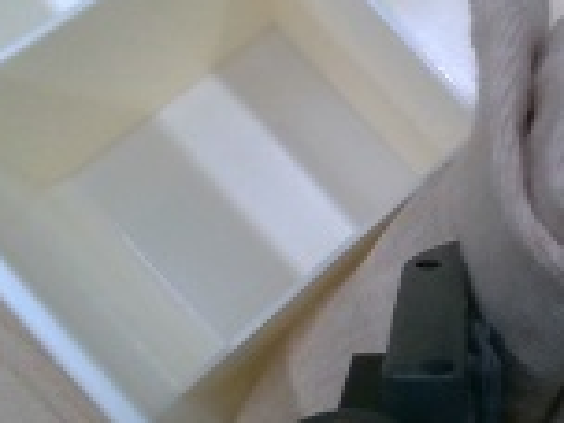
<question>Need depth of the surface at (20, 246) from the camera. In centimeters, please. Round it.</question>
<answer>12 cm.</answer>
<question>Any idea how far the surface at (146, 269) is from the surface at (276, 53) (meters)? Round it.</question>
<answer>0.05 m.</answer>
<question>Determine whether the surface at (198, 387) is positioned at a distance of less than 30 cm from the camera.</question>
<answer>Yes.</answer>
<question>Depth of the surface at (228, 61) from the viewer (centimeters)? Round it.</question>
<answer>19 cm.</answer>
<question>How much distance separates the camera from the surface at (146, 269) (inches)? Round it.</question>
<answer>7 in.</answer>
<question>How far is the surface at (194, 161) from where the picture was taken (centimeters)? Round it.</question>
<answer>18 cm.</answer>
